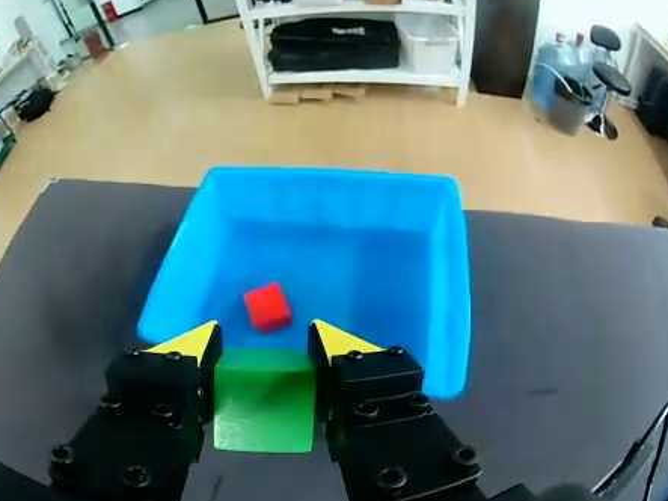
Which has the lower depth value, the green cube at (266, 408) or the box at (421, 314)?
The green cube
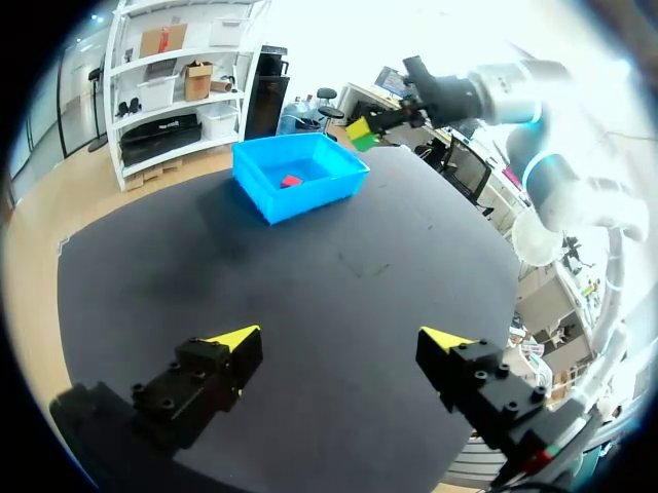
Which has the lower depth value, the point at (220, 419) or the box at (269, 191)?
The point at (220, 419)
